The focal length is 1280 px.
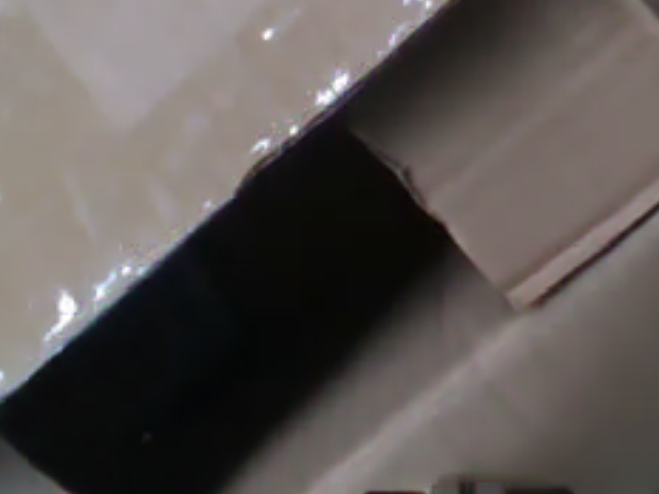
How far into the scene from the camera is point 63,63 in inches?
8.80

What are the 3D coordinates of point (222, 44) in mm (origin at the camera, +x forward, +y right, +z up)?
(210, -17, 33)

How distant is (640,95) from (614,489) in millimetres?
69

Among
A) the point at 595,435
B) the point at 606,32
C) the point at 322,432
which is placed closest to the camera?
the point at 606,32

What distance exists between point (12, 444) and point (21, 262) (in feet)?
0.20

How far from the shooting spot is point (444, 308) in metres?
0.24

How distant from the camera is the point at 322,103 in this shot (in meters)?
0.20

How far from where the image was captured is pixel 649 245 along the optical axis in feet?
0.68

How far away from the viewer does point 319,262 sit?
381 mm

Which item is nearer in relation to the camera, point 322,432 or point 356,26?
point 356,26

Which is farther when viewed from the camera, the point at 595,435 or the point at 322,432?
the point at 322,432

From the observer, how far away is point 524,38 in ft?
0.66

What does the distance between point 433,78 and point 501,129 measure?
0.046 ft

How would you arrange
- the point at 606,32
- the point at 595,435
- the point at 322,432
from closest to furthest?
the point at 606,32, the point at 595,435, the point at 322,432

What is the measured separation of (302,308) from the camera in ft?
1.26

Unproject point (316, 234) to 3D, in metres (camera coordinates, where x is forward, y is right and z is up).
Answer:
(0.378, -0.004, 0.004)

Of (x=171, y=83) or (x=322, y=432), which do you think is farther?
(x=322, y=432)

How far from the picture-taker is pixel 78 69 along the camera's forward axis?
0.22m

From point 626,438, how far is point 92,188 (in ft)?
0.33

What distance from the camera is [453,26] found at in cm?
20.4

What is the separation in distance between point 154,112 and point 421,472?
7.7cm

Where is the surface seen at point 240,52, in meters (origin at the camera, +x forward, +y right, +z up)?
(0.209, -0.014, 0.031)

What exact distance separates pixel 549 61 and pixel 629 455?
7.0 cm
